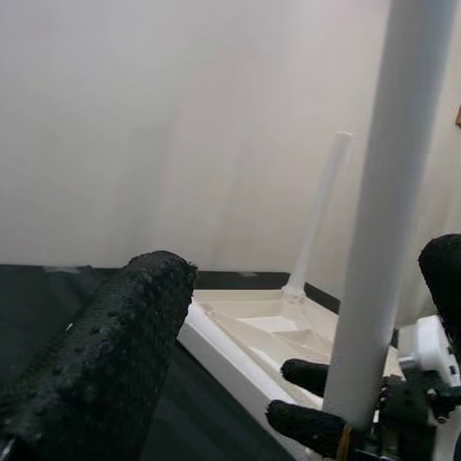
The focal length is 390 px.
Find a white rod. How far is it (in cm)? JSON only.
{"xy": [415, 117], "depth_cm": 19.9}
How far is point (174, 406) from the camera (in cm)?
42.4
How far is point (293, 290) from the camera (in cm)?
89.7
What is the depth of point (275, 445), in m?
0.402
